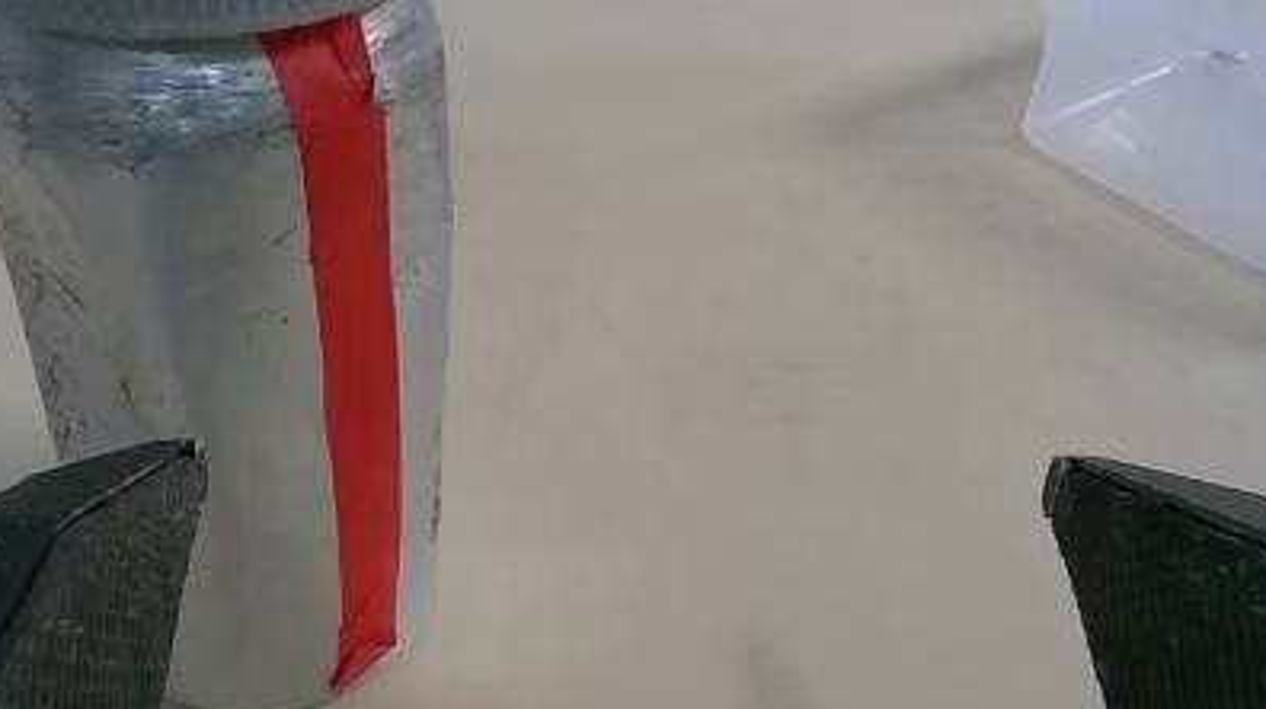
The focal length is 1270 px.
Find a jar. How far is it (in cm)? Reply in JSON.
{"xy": [199, 49], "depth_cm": 10.4}
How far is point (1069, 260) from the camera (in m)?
0.244
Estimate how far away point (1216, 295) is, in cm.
23.8
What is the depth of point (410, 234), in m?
0.121
